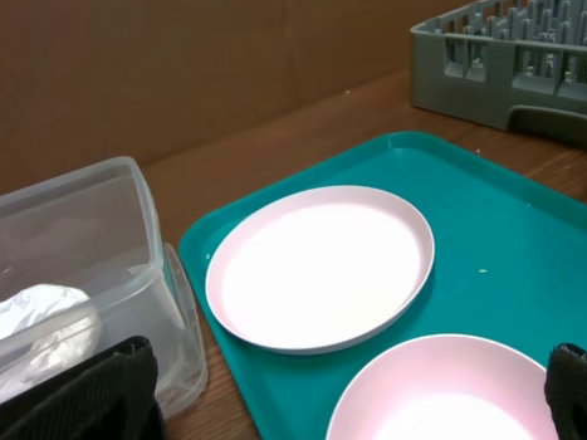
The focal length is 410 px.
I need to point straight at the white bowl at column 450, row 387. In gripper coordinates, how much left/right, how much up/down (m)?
0.055 metres right; 0.114 metres down.

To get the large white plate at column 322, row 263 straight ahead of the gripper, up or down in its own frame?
Down.

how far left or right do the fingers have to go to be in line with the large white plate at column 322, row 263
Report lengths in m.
0.026 metres left.

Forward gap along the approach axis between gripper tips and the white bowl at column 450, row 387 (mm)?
91 millimetres.

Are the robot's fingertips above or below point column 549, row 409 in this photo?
Above.

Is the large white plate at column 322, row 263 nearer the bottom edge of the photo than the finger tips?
No.

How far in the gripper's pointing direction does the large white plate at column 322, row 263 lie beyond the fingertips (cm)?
22.4 centimetres.

